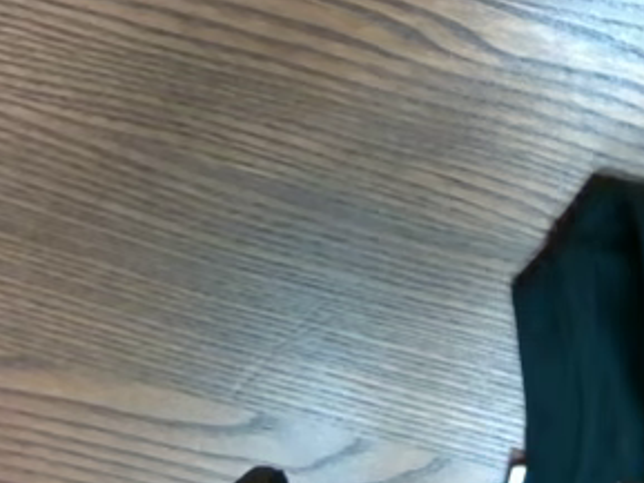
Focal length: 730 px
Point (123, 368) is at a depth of 0.284 m.
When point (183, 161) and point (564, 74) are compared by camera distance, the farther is point (183, 161).
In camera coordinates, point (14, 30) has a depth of 0.248 m.
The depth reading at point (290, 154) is 0.243 m.
